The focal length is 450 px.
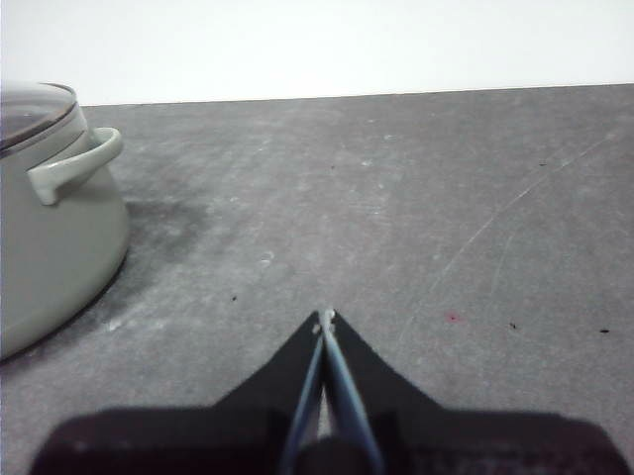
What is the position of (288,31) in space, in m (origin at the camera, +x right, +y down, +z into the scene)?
(-0.059, -0.335, 0.732)

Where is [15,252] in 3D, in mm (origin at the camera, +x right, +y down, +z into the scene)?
(-185, 10, 268)

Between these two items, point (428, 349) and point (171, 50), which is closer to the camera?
point (428, 349)

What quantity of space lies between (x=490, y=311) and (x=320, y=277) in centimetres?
12.6

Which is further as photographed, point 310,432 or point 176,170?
point 176,170

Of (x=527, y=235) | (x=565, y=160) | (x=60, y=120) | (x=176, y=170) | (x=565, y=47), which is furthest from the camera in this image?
(x=565, y=47)

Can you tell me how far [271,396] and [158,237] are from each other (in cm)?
37.5

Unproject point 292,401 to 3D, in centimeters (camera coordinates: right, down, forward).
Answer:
(-0.6, 3.0, 8.1)

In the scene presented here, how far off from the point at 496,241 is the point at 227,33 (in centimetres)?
60.3

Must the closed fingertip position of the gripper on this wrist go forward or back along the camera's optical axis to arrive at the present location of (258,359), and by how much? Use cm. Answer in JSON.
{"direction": "forward", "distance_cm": 15.2}

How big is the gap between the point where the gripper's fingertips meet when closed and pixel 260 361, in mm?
166

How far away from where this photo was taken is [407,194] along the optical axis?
0.45m

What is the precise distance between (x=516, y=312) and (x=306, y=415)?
242 mm

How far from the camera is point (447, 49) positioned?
69.9 cm

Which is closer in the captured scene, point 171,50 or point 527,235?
point 527,235

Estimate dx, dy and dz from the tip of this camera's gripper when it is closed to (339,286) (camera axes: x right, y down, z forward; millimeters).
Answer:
(11, 12, 205)

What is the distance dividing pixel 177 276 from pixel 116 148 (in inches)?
4.63

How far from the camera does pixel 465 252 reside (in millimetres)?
357

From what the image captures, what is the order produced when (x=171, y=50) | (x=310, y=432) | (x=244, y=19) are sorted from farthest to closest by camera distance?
1. (x=171, y=50)
2. (x=244, y=19)
3. (x=310, y=432)

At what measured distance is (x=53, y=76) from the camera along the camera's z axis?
86.1 centimetres

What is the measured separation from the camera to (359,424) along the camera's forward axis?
80 mm

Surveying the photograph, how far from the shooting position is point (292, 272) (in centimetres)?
35.9

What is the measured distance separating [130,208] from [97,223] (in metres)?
0.17

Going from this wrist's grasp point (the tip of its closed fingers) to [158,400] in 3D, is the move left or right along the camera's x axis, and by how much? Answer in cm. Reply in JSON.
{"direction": "left", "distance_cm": 9.9}

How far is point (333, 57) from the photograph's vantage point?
741mm

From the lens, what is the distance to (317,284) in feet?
1.12

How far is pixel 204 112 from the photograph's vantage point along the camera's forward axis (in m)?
0.77
